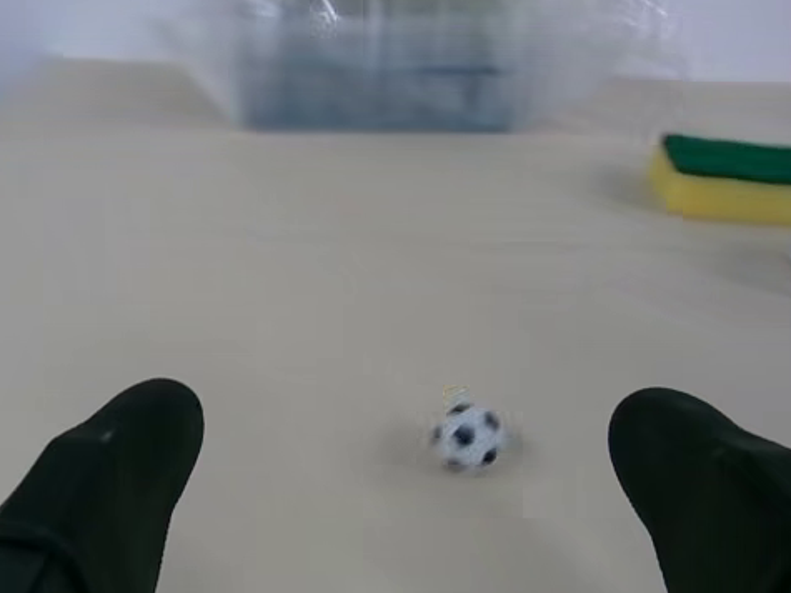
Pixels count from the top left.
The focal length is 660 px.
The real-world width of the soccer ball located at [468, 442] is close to 2.2 centimetres.
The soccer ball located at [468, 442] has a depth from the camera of 22.1 centimetres.
